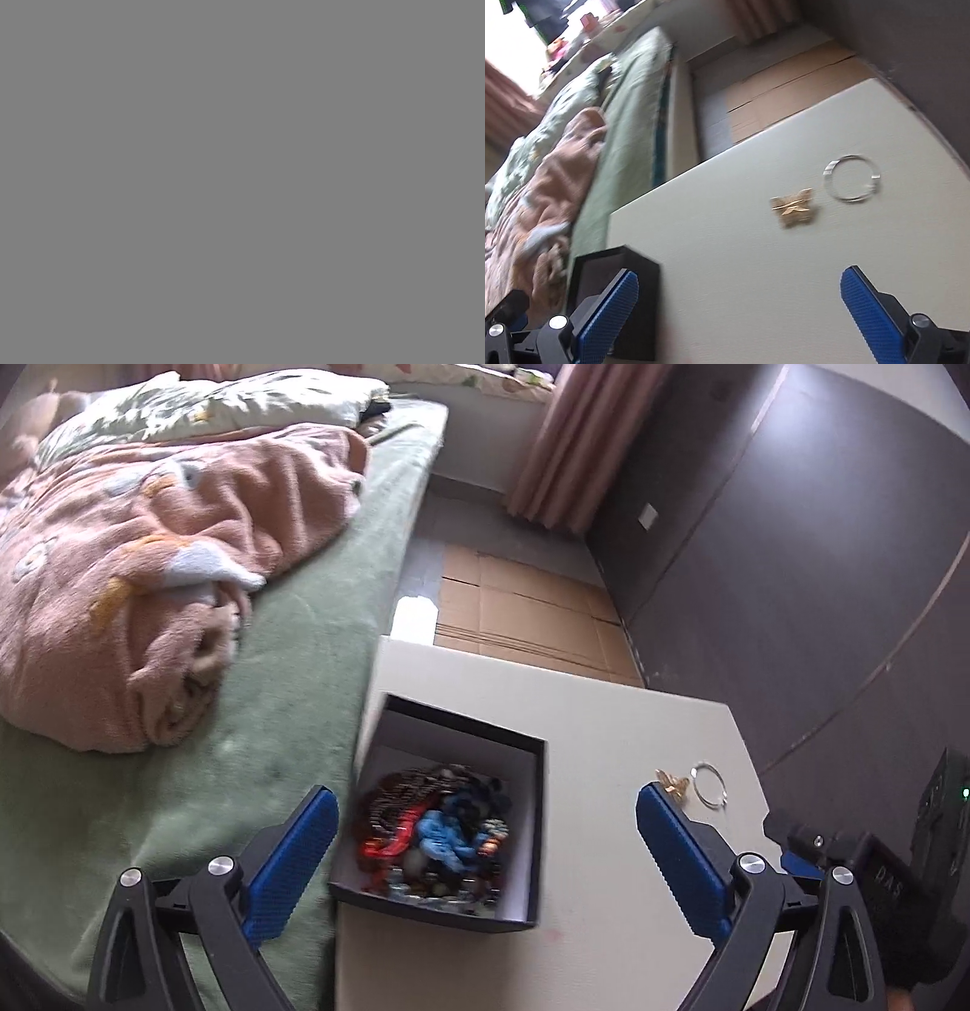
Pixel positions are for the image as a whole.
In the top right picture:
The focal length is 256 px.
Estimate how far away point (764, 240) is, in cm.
24.2
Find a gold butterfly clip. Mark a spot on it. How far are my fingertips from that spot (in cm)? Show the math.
Where the fingertips would meet: pixel (740, 265), depth ≈ 12.9 cm
Gold butterfly clip: pixel (793, 212), depth ≈ 23.6 cm
Ahead = object depth − fingertip depth = 23.6 − 12.9 = 10.7 cm
Right of the fingertips ≈ 5.1 cm
Down from the fingertips ≈ -2.0 cm
Distance = √(ahead² + right² + down²) = √(10.7² + 5.1² + (-2.0)²) = 12.0 cm
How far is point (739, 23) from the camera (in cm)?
129.2
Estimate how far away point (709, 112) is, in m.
1.259
